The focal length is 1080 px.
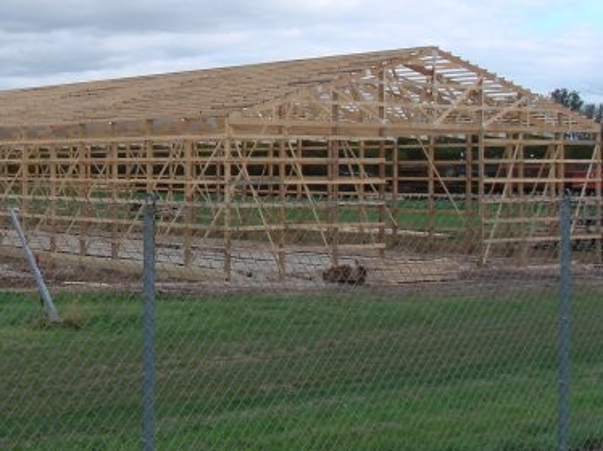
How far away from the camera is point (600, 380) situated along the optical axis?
1007 centimetres

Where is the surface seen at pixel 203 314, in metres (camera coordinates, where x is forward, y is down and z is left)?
(13.41, 1.10, 1.21)

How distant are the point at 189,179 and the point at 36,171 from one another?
10498 mm

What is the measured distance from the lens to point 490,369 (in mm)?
10336

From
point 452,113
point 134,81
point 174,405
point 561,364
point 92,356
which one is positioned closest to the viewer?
point 561,364

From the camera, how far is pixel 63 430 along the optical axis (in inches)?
294

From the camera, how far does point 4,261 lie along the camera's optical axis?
24.1 meters

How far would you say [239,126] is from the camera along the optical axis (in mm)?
20477

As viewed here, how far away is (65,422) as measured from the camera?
7737mm

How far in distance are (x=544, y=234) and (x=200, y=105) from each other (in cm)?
989

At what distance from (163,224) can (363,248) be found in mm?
4552

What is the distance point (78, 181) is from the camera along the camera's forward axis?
85.1 ft

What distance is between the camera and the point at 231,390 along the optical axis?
935cm

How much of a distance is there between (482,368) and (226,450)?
4.12 m

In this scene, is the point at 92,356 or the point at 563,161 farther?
the point at 563,161

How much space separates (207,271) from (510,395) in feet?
40.7

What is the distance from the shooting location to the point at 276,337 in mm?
12338

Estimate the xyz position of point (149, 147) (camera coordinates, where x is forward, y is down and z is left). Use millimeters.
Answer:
(22932, -1666, 3253)

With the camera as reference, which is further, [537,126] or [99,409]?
[537,126]

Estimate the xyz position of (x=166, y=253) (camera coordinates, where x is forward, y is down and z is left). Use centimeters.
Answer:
(2365, 62, 295)

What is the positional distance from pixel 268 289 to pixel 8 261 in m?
16.8

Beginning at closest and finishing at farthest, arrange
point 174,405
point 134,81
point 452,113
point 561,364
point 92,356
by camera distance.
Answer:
1. point 561,364
2. point 174,405
3. point 92,356
4. point 452,113
5. point 134,81

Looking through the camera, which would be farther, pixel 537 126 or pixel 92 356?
pixel 537 126
